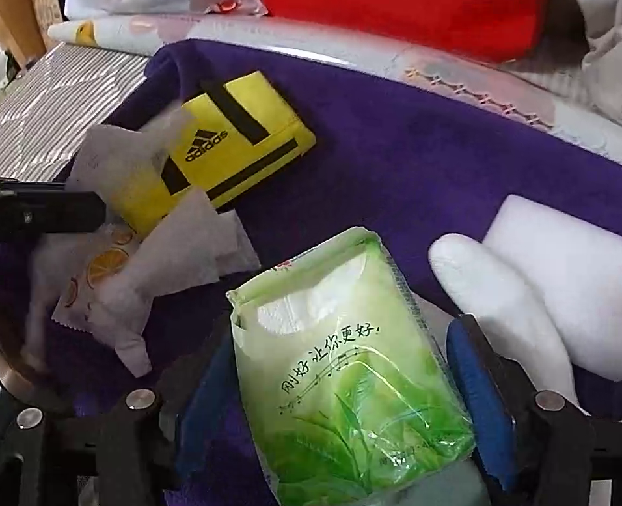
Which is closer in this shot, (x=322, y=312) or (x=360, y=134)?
(x=322, y=312)

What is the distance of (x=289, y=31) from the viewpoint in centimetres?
22.5

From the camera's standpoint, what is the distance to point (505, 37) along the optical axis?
21.0cm

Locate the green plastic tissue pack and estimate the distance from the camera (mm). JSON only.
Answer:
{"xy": [351, 373], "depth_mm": 101}

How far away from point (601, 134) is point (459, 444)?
169 mm

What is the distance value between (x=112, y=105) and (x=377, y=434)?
30.6 cm

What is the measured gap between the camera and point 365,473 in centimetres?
8.8

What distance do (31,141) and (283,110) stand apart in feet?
0.833

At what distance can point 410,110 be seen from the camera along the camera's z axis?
18.8 cm

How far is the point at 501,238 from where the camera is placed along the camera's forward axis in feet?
0.466

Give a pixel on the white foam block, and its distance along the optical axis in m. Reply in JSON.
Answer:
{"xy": [578, 276], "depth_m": 0.122}

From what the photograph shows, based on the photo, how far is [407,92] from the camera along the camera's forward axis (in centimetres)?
18.6

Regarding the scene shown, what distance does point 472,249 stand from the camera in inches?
4.93

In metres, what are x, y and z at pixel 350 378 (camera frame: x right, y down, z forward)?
(0.010, 0.033, 0.100)

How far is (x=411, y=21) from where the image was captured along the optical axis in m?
0.234

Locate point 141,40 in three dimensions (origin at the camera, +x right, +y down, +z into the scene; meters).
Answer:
(-0.144, -0.170, 0.276)

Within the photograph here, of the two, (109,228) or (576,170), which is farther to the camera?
(109,228)

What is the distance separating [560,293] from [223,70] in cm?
21.4

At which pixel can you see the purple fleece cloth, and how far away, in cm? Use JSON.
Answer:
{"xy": [440, 159], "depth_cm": 18.8}

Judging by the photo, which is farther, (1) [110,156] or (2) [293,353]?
(1) [110,156]
